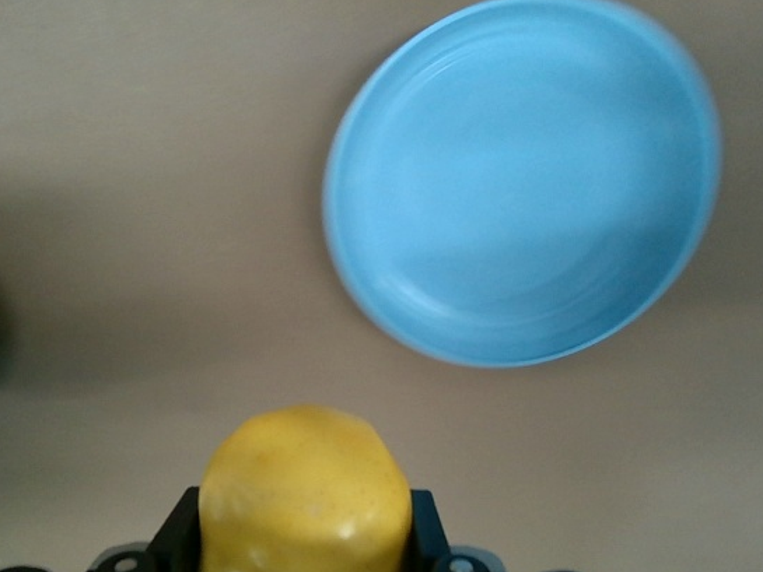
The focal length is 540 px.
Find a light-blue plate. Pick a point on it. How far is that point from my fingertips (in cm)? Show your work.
Where the fingertips would meet: at (312, 515), depth ≈ 16.4 cm
Light-blue plate: at (522, 169), depth ≈ 29.4 cm
Forward = object depth - fingertip depth = 29.4 - 16.4 = 13.0 cm
Right of the fingertips ≈ 10.6 cm
Down from the fingertips ≈ -14.1 cm
Distance = √(forward² + right² + down²) = √(13.0² + 10.6² + (-14.1)²) = 21.9 cm
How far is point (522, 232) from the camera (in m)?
0.309
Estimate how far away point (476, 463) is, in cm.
40.2
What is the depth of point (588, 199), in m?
0.297
